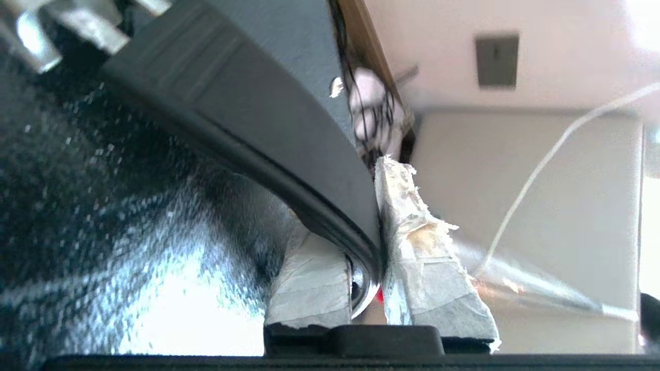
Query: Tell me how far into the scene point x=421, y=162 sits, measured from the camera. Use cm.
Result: 94.9 centimeters
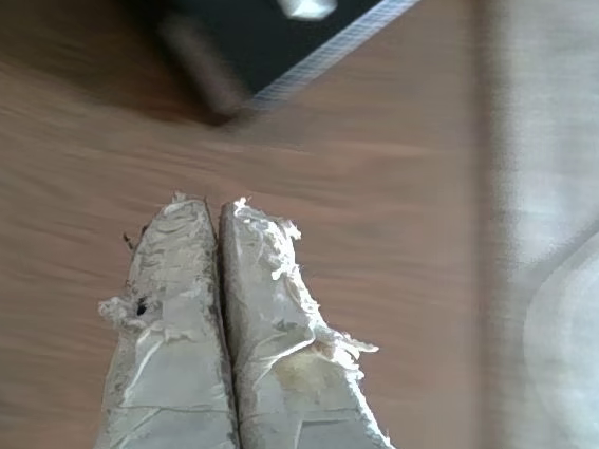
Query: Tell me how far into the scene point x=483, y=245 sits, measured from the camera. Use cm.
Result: 79.7 centimeters
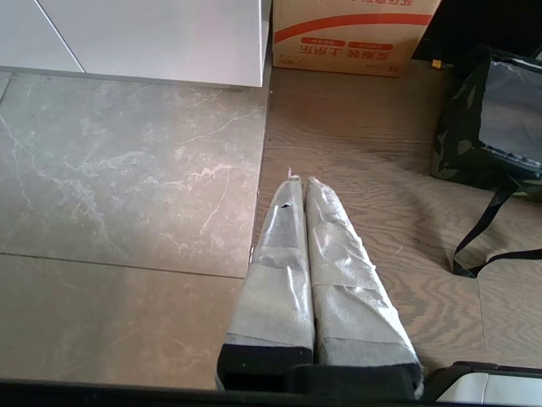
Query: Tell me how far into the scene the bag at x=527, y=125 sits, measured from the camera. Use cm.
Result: 81.3 centimeters
